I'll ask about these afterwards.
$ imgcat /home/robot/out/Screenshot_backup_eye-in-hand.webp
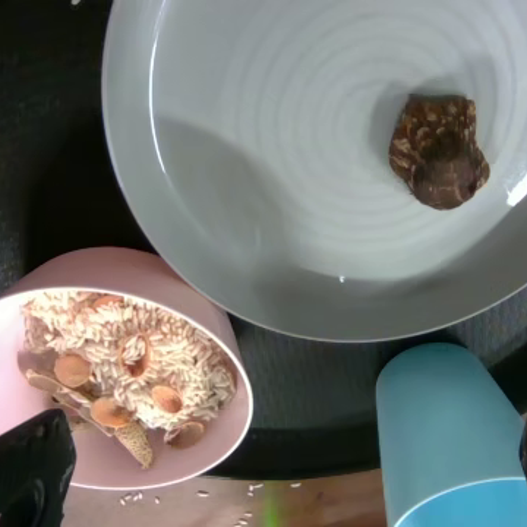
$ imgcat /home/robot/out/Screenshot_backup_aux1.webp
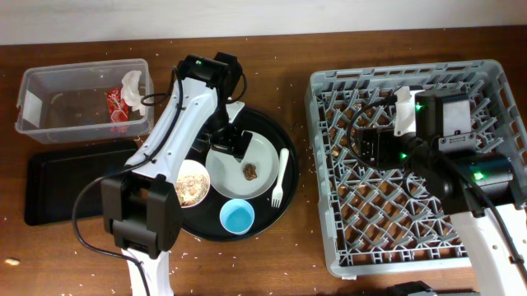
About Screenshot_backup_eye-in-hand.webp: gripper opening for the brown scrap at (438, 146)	3.0 cm
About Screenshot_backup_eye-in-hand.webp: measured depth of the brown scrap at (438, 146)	16.0 cm
